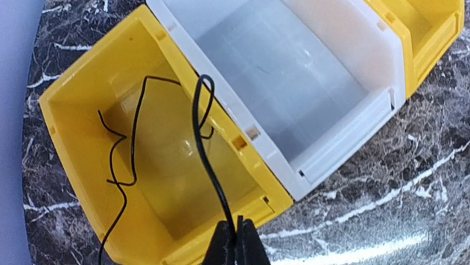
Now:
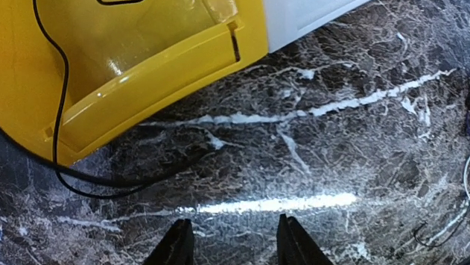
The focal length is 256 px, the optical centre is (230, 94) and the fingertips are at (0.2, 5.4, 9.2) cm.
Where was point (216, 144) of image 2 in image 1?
[271, 251]
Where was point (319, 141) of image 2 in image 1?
[344, 238]
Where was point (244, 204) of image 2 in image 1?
out of view
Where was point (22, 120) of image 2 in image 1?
[148, 260]
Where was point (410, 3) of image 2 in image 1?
[419, 100]
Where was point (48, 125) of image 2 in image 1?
[162, 259]
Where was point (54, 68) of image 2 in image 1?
[159, 223]
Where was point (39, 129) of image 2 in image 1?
[158, 262]
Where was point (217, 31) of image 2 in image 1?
[257, 203]
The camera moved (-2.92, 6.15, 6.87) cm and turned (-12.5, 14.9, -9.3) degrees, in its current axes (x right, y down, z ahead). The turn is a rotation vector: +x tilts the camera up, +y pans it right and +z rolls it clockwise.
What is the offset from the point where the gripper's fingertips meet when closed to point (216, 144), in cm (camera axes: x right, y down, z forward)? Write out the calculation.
In image 1: (271, 251)
Lens distortion: too large to triangulate
Depth by eye ≈ 14.9 cm
Right of the camera = (x - centre x) · depth / focal length = (216 - 230) · 14.9 / 256 = -0.8 cm
Down from the camera = (y - centre y) · depth / focal length = (144 - 94) · 14.9 / 256 = 2.9 cm
Offset = (right, down, depth) - fingertips = (-0.8, 2.9, 14.9) - (0.2, 5.4, 9.2) = (-1.0, -2.5, 5.7) cm
Between the fingers? no
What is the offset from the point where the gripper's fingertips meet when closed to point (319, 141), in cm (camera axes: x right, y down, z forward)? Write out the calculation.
In image 1: (344, 238)
Lens distortion: too large to triangulate
Depth by eye ≈ 15.8 cm
Right of the camera ≈ 5.8 cm
Down from the camera ≈ 3.1 cm
Offset = (right, down, depth) - fingertips = (5.8, 3.1, 15.8) - (0.2, 5.4, 9.2) = (5.6, -2.3, 6.6) cm
Between the fingers? no
